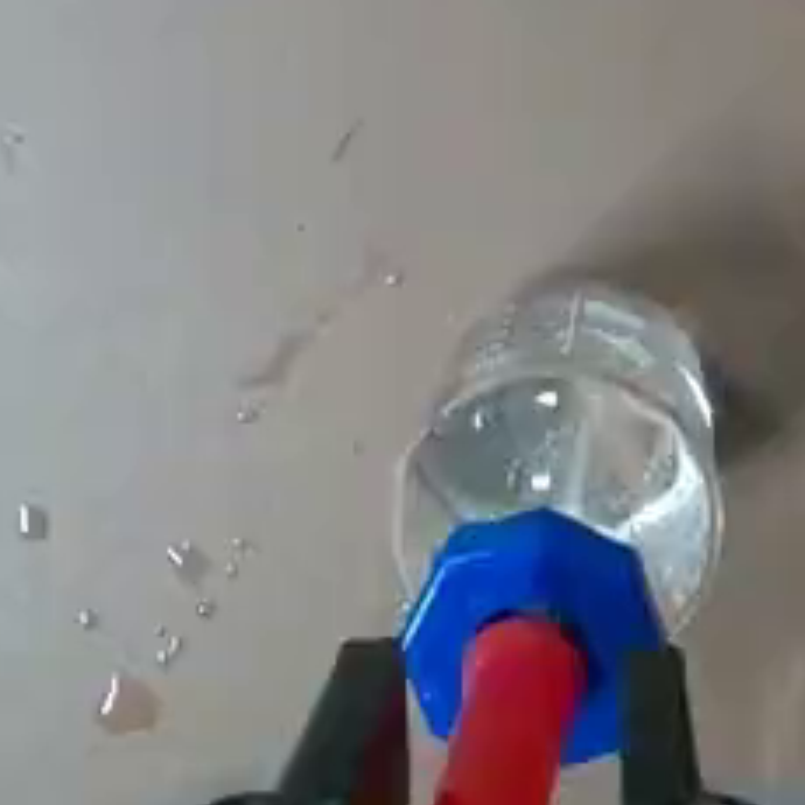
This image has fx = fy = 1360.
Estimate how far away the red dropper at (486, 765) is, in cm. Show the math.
Actual span ≈ 1.2 cm
Edge pixels: (449, 757), (551, 781)
Apparent span = √((551 − 449)² + (781 − 757)²) = 105 px
Distance = focal length × actual span ÷ apparent span = 1360 × 1.2 ÷ 105 = 15.5 cm
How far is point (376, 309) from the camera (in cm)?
28.2
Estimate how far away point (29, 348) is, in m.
0.286
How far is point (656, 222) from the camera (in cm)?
27.7
